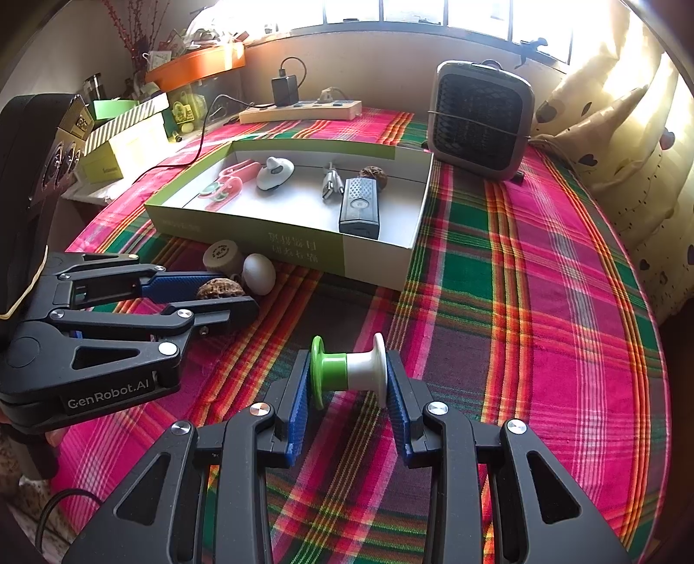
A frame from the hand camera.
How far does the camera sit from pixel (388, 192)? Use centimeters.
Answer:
23.0
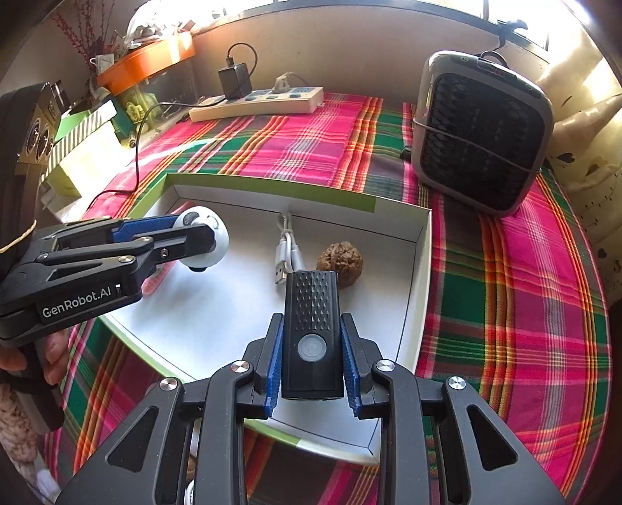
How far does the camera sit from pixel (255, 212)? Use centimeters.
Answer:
19.5
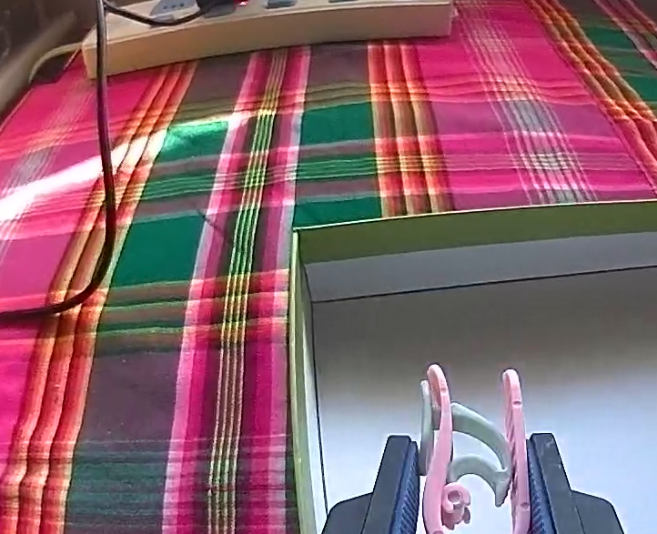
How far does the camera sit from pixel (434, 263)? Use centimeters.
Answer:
18.5
